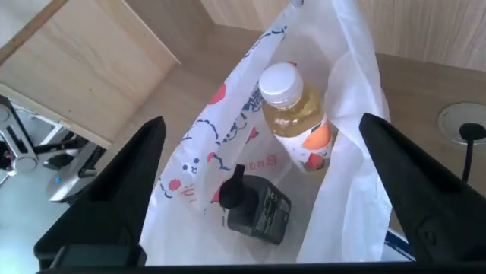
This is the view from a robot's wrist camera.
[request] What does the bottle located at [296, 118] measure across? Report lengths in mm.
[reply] approximately 56 mm
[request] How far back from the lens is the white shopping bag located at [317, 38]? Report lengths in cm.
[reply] approximately 25.8 cm
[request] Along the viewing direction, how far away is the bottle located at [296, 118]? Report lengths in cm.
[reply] approximately 24.3 cm
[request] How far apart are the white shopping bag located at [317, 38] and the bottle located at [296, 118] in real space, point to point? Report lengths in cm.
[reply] approximately 9.0 cm
